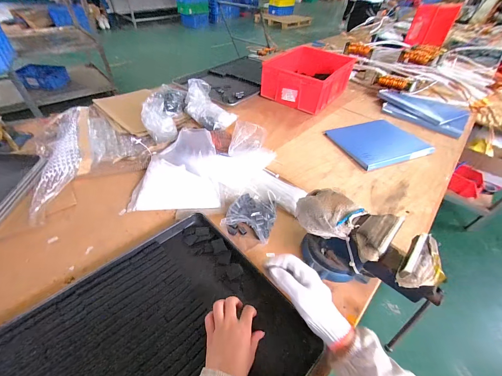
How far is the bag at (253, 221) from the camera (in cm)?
58.6
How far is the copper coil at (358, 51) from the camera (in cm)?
133.9
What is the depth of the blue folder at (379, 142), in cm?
88.5
